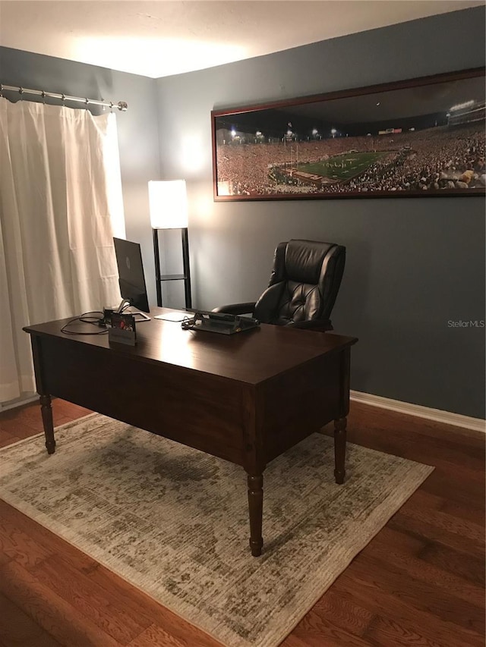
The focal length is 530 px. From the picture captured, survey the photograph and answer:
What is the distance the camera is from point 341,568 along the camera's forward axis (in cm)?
202

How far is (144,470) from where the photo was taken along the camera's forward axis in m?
2.76

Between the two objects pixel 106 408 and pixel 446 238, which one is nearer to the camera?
pixel 106 408

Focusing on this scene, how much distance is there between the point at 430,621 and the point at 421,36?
287 cm

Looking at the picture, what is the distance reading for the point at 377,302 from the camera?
3416mm

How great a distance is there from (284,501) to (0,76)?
306cm

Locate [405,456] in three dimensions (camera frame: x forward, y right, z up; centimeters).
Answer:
(285, 87, -71)

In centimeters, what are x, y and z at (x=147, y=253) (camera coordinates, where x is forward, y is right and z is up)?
(450, -81, 59)

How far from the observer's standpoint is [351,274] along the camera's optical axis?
11.5 feet

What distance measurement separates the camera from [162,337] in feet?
8.38

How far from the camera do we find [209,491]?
255 cm

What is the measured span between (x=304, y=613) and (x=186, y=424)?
2.70ft

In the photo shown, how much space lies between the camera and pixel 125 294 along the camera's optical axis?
9.50ft

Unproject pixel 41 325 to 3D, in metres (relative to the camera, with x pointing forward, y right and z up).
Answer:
(2.90, -1.10, -0.01)

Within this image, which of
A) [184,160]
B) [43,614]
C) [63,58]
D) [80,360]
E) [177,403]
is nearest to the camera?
[43,614]

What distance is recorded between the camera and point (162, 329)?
2.70 meters

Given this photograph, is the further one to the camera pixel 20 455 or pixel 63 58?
pixel 63 58

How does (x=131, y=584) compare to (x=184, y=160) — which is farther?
(x=184, y=160)

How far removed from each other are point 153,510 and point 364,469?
107cm

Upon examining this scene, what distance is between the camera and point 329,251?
309 centimetres

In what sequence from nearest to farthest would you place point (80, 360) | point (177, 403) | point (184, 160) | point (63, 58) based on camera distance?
1. point (177, 403)
2. point (80, 360)
3. point (63, 58)
4. point (184, 160)

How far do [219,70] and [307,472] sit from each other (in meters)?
2.94

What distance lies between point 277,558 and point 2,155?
284cm
